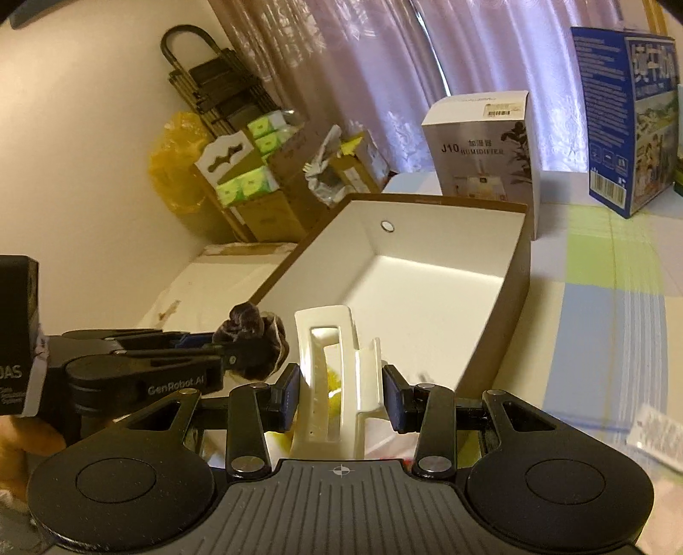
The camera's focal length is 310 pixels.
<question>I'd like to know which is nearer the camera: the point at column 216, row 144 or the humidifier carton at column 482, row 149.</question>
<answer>the humidifier carton at column 482, row 149</answer>
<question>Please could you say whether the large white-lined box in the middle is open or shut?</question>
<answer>The large white-lined box is open.</answer>
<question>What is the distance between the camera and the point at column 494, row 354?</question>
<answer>approximately 9.9 in</answer>
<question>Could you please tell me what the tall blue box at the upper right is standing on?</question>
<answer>A checked cloth</answer>
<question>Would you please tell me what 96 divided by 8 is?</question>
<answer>12</answer>
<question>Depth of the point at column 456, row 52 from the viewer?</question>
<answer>approximately 38.2 in</answer>
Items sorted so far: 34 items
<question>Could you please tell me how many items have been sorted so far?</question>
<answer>34 items</answer>
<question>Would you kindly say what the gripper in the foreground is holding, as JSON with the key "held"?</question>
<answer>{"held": "white plastic object with a looped frame"}</answer>
